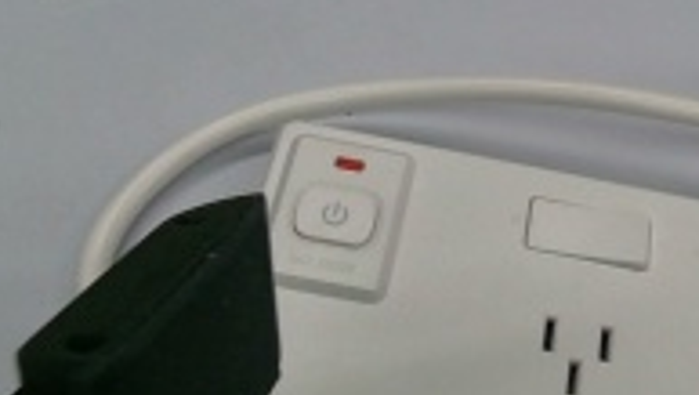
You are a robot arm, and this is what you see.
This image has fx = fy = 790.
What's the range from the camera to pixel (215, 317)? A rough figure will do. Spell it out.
Nine centimetres
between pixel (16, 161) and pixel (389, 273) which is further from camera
Pixel (16, 161)
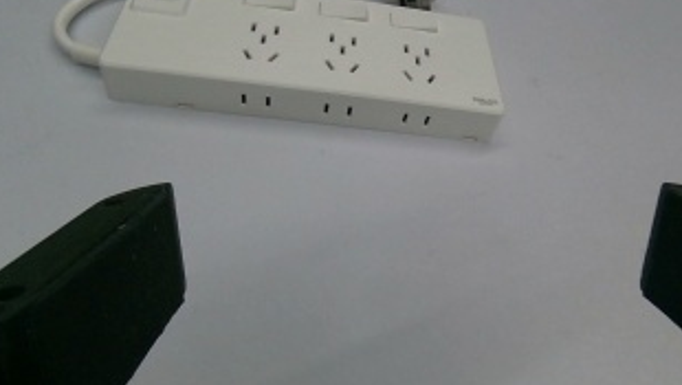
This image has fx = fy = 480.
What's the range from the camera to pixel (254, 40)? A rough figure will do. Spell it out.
Twenty-six centimetres
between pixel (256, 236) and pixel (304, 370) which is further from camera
Pixel (256, 236)
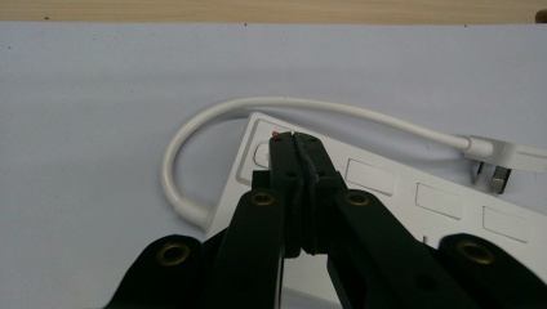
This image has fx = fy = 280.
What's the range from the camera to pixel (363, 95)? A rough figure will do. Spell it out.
Twenty-one centimetres
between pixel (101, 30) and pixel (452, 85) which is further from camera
Pixel (452, 85)
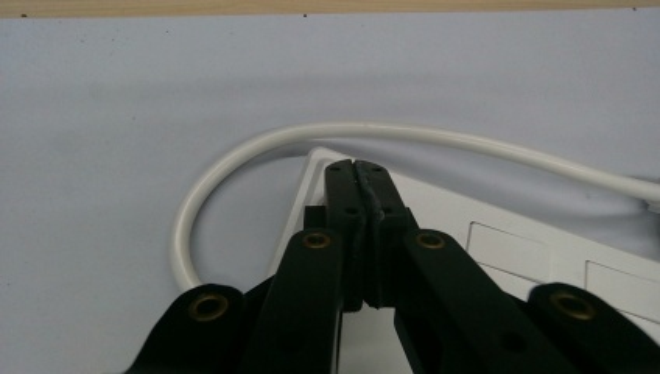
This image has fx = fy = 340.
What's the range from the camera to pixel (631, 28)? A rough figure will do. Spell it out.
Twenty centimetres
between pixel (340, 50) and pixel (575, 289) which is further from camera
Pixel (340, 50)
